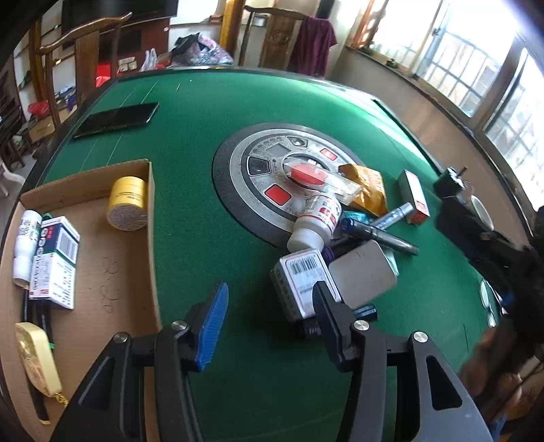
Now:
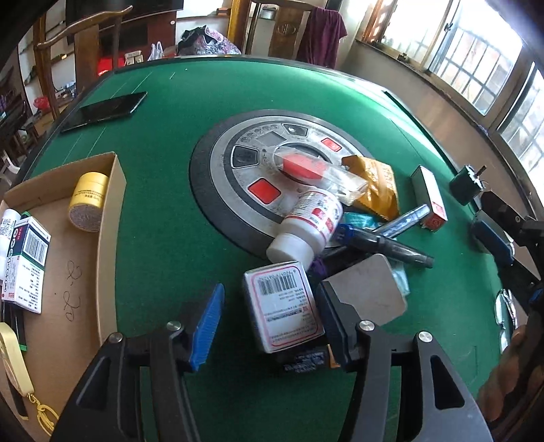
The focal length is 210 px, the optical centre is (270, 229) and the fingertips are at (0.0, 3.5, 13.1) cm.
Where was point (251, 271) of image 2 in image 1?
[284, 257]
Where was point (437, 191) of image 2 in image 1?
[420, 192]
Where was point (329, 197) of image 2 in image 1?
[330, 198]
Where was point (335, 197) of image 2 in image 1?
[336, 198]
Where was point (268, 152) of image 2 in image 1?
[277, 161]
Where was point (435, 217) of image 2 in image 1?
[418, 213]
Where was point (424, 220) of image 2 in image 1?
[409, 216]
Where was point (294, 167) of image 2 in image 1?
[301, 175]
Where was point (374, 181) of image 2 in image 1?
[366, 185]
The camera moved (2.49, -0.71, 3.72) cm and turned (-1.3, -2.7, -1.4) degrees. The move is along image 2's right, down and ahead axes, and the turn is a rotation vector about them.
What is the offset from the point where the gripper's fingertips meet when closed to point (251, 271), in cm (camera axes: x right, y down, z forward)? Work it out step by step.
Match in image 1: (284, 257)
Lens distortion: small
Corrected for the turn = (284, 257) rotated by (1.3, 2.7, 1.4) degrees = (293, 253)
Disparity in x = 293 - 251 = 42 px
Pixels from centre = 293 - 270 = 23 px
Depth = (focal length * move right - pixels from centre * move ahead) / disparity = (210 * 2.49 - 23 * 3.72) / 42 = (522.9 - 85.56) / 42 = 437.34 / 42 = 10.4 cm
Right of the camera = (x - centre x) * depth / focal length = (251 - 270) * 10.4 / 210 = -0.9 cm
Down from the camera = (y - centre y) * depth / focal length = (271 - 229) * 10.4 / 210 = 2.1 cm
From the fingertips = (right, down, depth) - fingertips = (-0.9, 2.1, 10.4) - (0.0, 3.5, 13.1) = (-0.9, -1.4, -2.7) cm
Would the fingertips close on that exact spot? no
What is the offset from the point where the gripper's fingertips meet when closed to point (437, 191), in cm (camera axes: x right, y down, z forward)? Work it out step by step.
Match in image 1: (420, 192)
Lens distortion: too large to triangulate
Depth by eye ~ 20.2 cm
Right of the camera ~ 21.5 cm
Down from the camera ~ -4.9 cm
From the fingertips = (right, down, depth) - fingertips = (21.5, -4.9, 20.2) - (0.0, 3.5, 13.1) = (21.5, -8.4, 7.1) cm
Would the fingertips close on that exact spot? no
